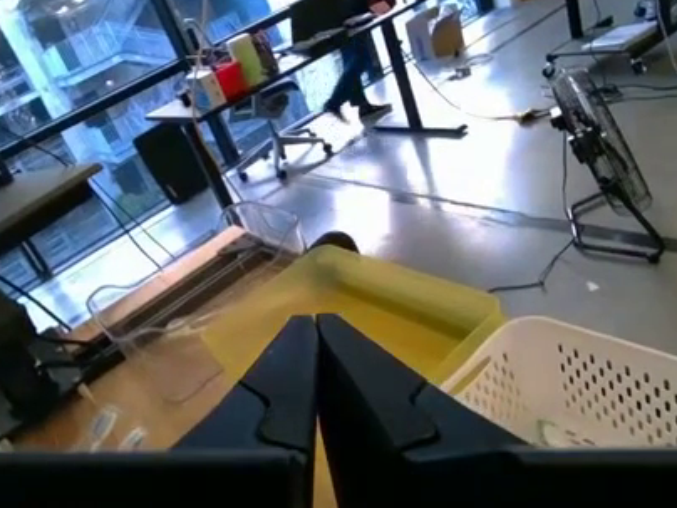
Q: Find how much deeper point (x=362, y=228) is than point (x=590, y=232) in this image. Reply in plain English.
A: Looks like 0.65 m.
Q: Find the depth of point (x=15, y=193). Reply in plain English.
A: About 1.17 m.
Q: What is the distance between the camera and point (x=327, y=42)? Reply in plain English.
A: It's roughly 2.69 m from the lens.
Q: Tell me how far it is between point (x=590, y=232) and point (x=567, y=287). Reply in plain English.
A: 0.31 m
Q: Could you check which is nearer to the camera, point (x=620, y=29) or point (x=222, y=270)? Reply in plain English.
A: Point (x=222, y=270) is the nearer one.
